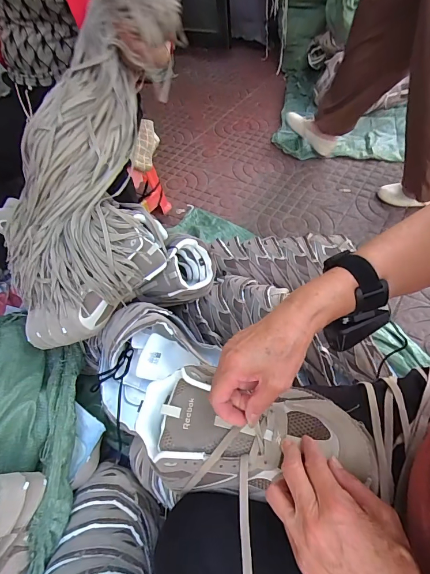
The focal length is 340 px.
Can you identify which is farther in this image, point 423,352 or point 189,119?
point 189,119

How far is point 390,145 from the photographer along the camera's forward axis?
53.97 inches

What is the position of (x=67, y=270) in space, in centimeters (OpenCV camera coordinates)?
(-24.9, -2.8, 57.4)

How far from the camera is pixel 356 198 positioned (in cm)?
121.3

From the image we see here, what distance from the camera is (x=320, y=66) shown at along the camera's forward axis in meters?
1.672

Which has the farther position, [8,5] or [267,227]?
[267,227]

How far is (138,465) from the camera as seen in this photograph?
602mm

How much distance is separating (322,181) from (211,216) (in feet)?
1.506

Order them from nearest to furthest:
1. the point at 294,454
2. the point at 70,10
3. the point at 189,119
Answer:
the point at 294,454 → the point at 70,10 → the point at 189,119

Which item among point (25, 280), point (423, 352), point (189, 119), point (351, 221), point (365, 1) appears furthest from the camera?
point (189, 119)

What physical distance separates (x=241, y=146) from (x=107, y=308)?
1.092 m

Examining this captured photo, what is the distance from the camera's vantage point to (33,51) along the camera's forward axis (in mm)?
715

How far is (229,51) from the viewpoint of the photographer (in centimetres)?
192.5

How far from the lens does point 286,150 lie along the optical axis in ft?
4.577

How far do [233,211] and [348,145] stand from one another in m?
0.590

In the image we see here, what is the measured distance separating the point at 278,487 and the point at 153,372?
1.226 ft

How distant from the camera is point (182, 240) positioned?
0.709 metres

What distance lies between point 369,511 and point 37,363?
0.623 m

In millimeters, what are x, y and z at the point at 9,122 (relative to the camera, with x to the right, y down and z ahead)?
(-476, -379, 787)

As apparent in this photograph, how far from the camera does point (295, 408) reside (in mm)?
382

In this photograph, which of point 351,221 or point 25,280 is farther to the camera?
point 351,221

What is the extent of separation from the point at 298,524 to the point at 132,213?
0.506 m

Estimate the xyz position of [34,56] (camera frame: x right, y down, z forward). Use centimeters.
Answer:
(-38.2, -48.7, 72.3)
